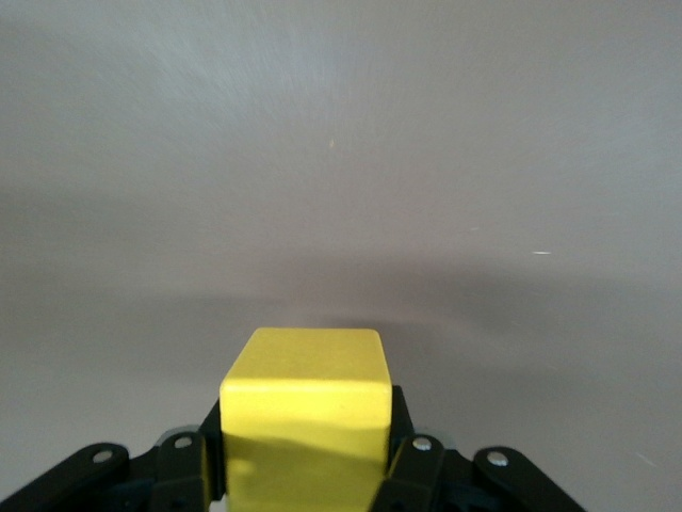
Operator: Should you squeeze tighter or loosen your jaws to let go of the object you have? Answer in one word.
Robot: Loosen
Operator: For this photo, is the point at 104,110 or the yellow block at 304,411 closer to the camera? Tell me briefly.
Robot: The yellow block at 304,411 is in front.
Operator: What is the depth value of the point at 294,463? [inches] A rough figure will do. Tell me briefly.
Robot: It's roughly 5 inches from the lens.
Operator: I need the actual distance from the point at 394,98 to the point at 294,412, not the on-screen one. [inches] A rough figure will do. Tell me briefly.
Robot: About 6 inches.
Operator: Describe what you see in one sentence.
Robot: A yellow block sits between two black gripper fingers in front of a plain, smooth grey surface with soft shadows and a few faint marks.
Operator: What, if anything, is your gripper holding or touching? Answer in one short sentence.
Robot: My gripper is holding a yellow block between its black fingers.
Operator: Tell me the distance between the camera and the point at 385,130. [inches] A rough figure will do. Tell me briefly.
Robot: 9 inches.
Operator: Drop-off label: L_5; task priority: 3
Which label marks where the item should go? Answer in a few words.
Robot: Label L_5
